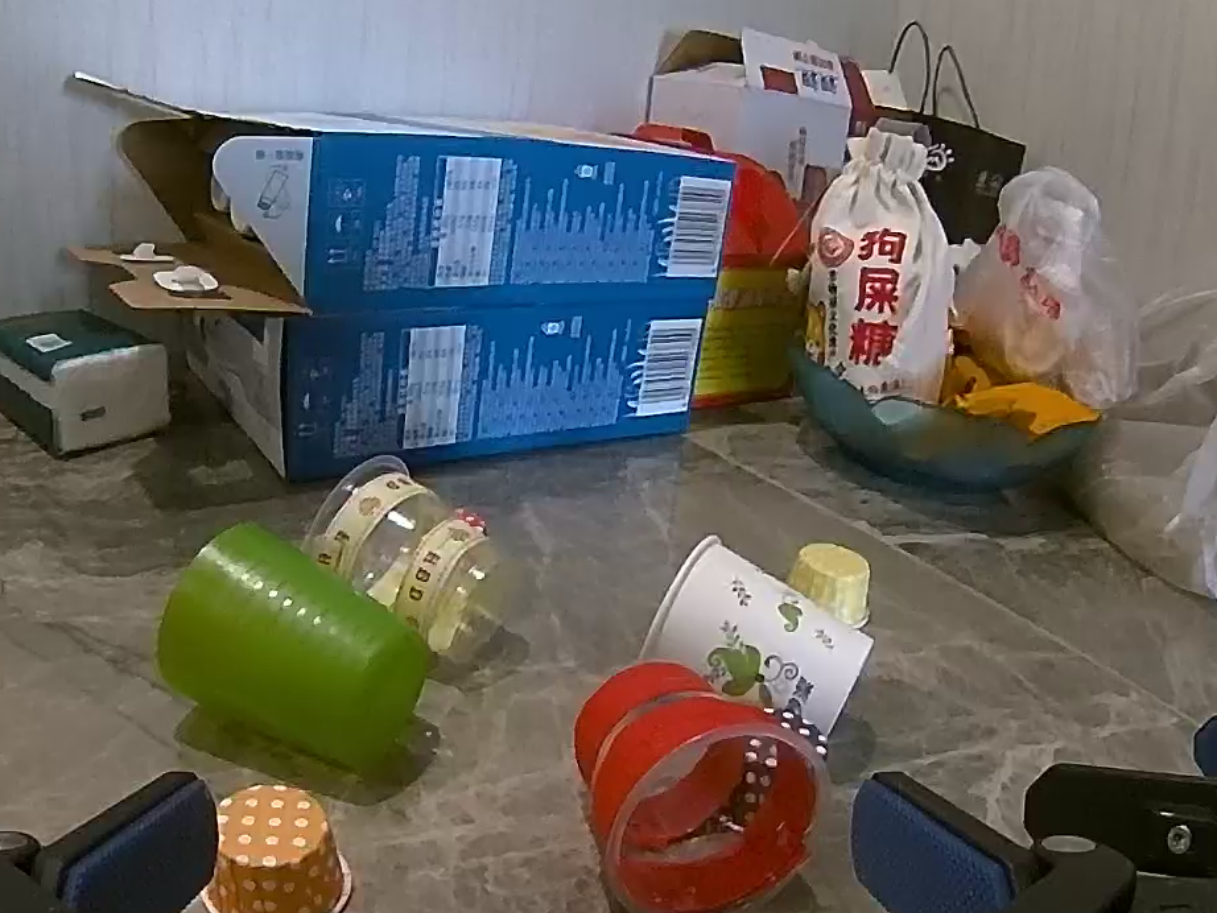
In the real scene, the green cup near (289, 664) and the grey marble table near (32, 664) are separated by 14.5 cm, point to point.
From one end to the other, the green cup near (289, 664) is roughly 9.9 cm.
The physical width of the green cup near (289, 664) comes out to 6.7 cm.
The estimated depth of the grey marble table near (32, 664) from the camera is 39.2 cm.
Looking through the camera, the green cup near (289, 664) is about 33.8 cm away.
